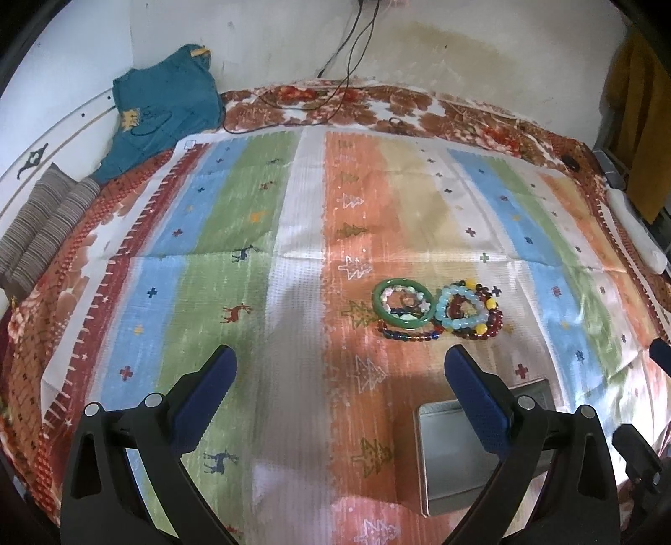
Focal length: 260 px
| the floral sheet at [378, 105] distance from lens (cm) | 67.2 |
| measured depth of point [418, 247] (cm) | 34.4 |
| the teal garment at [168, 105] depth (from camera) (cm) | 51.6 |
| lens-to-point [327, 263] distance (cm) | 32.0 |
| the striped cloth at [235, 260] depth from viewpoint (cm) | 30.8 |
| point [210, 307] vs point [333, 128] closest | point [210, 307] |
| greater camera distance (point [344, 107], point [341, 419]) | point [344, 107] |
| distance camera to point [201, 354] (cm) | 23.4 |
